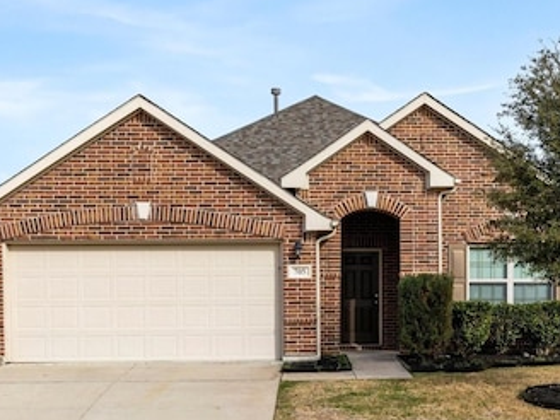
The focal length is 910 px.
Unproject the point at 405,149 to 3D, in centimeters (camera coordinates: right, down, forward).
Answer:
(254, -123, 1837)

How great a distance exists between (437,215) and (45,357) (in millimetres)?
8003

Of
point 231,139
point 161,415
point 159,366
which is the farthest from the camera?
point 231,139

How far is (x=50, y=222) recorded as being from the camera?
16.5 m

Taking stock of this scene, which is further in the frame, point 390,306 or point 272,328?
point 390,306

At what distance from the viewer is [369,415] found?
12.3m

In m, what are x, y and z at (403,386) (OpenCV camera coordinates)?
(1.90, 2.71, 14.06)

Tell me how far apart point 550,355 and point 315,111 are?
953 cm

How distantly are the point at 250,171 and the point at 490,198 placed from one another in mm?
4955

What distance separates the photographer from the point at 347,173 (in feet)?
61.0

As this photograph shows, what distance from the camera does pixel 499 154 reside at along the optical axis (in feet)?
44.1

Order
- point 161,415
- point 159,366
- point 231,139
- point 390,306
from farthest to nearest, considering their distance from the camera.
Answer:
point 231,139 > point 390,306 > point 159,366 > point 161,415

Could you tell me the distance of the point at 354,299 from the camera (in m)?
19.9

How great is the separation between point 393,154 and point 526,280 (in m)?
3.89

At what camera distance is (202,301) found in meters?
16.7

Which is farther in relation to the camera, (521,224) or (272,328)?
(272,328)

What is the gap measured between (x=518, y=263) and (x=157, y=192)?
664 centimetres

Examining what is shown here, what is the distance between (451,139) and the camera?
2008 centimetres

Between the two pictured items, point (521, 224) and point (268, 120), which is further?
point (268, 120)

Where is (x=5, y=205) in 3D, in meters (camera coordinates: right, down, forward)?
(-4.85, -0.09, 16.68)

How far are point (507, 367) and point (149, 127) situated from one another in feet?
25.3

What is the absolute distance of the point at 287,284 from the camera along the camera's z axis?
1653 centimetres

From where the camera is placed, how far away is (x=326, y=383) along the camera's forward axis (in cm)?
1442
